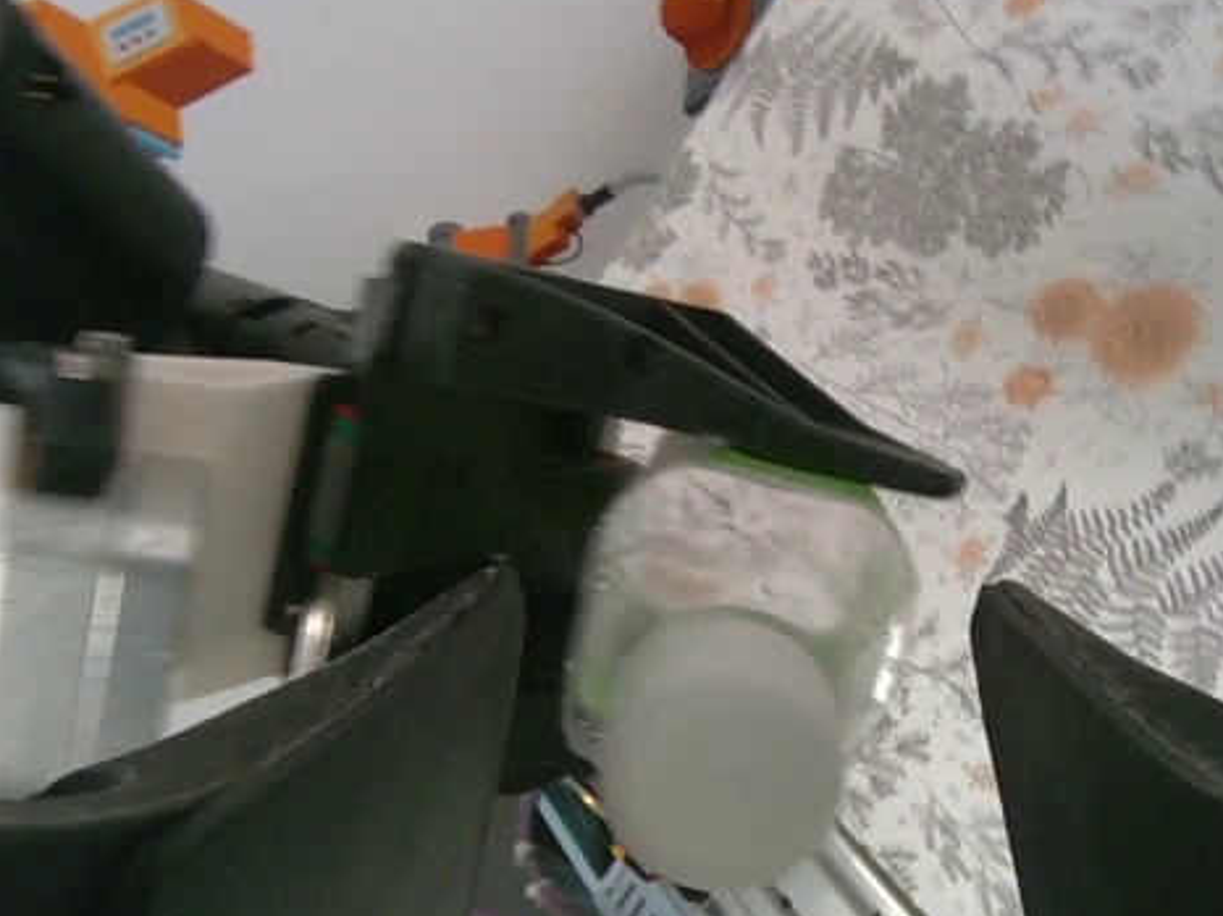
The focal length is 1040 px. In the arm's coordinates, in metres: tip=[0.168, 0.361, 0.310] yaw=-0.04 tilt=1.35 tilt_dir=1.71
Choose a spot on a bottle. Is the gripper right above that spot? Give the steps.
Bottle: at (746, 599)
Going straight down, the gripper lands at: (779, 608)
Error right in the image ≈ -0.006 m
Error up in the image ≈ 0.002 m
Image right, in the arm's axes = (cos(yaw), sin(yaw)) = (cos(-0.04), sin(-0.04)) = (0.999, -0.040)
Image up, in the arm's axes = (-sin(yaw), cos(yaw)) = (0.040, 0.999)
Move = error right × image right + error up × image up = -0.006 × (0.999, -0.040) + 0.002 × (0.040, 0.999) = (-0.006, 0.002) m
Goal = tip + move = (0.168, 0.361) + (-0.006, 0.002) = (0.162, 0.363) m
Distance to move = √((-0.006)² + 0.002²) = 0.006 m
Lined up (within 0.02 m)? 0.006 < 0.02, so yes
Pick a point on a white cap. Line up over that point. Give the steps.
White cap: at (725, 736)
Going straight down, the gripper lands at: (779, 608)
Error right in the image ≈ 0.005 m, ignoring height (the point only appears left of the landing spot because of the viewpoint)
Error up in the image ≈ -0.022 m
Image right, in the arm's axes = (cos(yaw), sin(yaw)) = (cos(-0.04), sin(-0.04)) = (0.999, -0.040)
Image up, in the arm's axes = (-sin(yaw), cos(yaw)) = (0.040, 0.999)
Move = error right × image right + error up × image up = 0.005 × (0.999, -0.040) + (-0.022) × (0.040, 0.999) = (0.004, -0.022) m
Goal = tip + move = (0.168, 0.361) + (0.004, -0.022) = (0.172, 0.339) m
Distance to move = √(0.004² + (-0.022)²) = 0.022 m
Lined up already (within 0.02 m)? 0.022 ≥ 0.02, so no
